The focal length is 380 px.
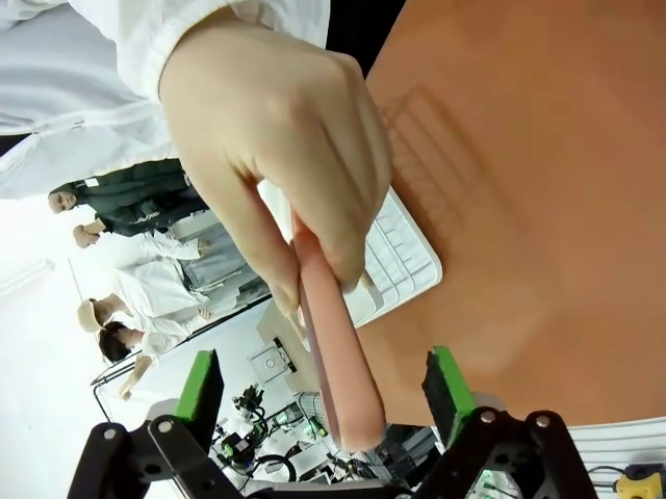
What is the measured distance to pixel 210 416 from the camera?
0.392 feet

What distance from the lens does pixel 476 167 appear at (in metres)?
0.43

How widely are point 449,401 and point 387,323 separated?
2.267 feet

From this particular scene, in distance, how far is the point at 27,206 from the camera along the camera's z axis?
3585 millimetres

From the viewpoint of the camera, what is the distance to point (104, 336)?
187.2cm

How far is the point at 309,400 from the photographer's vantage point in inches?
92.60

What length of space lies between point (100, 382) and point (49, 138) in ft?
10.83

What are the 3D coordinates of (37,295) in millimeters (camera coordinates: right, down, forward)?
(-3900, 517, 3874)

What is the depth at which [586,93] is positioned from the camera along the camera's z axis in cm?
27.0

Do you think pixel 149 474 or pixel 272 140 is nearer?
pixel 149 474

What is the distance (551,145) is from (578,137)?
0.03 metres

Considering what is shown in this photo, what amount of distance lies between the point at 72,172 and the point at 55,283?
485.1cm

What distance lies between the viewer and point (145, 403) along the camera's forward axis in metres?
2.92

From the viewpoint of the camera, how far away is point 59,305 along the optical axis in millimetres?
3952

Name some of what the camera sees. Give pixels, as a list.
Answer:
- pink handle [317,292]

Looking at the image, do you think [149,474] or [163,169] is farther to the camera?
[163,169]

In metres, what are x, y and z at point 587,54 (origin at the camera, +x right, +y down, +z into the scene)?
(0.229, -0.183, 0.249)

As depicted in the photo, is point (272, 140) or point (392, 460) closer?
point (272, 140)
